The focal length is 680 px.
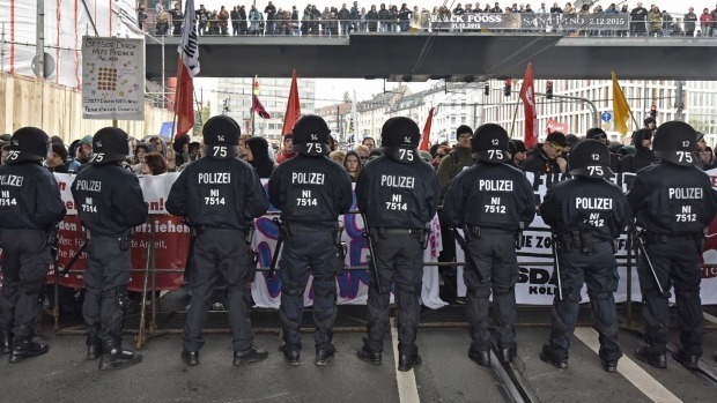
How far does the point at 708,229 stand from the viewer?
7.51 meters

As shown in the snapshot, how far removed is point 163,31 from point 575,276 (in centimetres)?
2550

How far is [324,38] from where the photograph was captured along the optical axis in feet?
93.2

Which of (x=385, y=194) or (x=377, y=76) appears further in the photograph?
(x=377, y=76)

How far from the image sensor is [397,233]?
20.2 ft

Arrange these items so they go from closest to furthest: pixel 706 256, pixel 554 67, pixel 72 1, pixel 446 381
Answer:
pixel 446 381, pixel 706 256, pixel 72 1, pixel 554 67

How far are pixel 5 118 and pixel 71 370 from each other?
37.0 feet

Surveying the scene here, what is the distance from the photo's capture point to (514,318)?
6.28 m

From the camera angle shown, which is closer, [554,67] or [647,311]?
[647,311]

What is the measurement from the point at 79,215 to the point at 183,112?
113 inches

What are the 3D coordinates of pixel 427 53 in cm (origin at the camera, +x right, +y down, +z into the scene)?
(295, -635, 2914)

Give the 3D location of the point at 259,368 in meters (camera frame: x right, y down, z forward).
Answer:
(-0.88, 1.50, 6.07)

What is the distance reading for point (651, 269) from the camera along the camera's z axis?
6.19 metres

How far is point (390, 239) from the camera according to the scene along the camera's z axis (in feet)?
20.2

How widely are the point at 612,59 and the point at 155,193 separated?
28071 mm

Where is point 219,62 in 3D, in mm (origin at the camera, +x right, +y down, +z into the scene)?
(-6406, -6380, 31250)

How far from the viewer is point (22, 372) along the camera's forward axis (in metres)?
5.90

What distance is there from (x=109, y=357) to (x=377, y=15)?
26.5 metres

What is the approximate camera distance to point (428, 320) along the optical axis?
7613 millimetres

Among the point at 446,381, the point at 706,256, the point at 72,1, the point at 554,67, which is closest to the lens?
the point at 446,381

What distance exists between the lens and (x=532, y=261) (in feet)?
24.9

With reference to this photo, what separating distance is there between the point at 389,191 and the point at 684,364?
310cm
